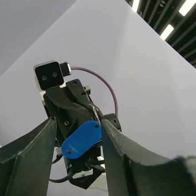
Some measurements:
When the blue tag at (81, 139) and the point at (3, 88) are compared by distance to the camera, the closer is the blue tag at (81, 139).
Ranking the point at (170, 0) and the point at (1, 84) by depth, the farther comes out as the point at (170, 0).
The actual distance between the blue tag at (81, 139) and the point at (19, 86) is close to 849 mm.
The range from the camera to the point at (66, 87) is 264 mm.
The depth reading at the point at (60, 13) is 891 mm.
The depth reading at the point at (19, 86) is 901 mm.
